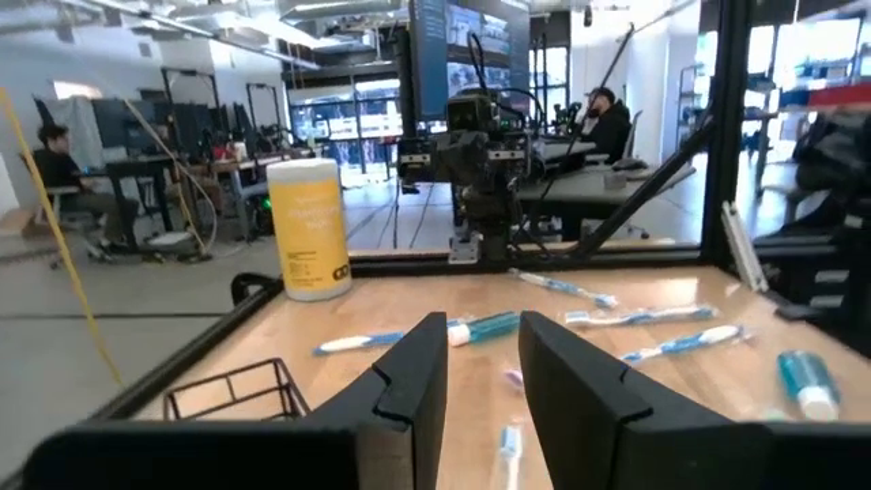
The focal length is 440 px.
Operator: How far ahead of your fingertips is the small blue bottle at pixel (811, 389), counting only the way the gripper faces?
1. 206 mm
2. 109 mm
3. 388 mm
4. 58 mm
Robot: 1.
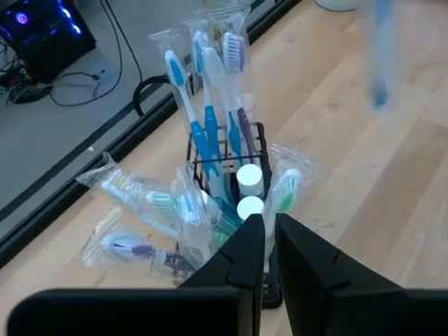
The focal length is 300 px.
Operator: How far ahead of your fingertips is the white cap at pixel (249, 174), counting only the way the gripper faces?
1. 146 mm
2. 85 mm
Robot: 1.
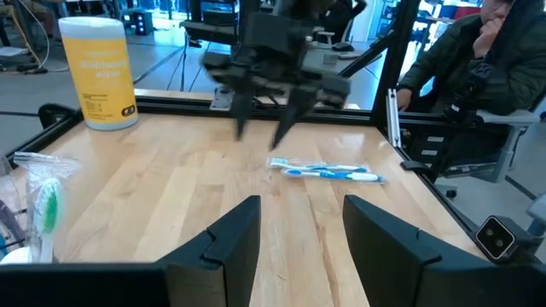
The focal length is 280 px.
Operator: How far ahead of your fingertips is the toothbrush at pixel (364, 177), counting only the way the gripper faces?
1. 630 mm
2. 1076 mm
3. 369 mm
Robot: 3.
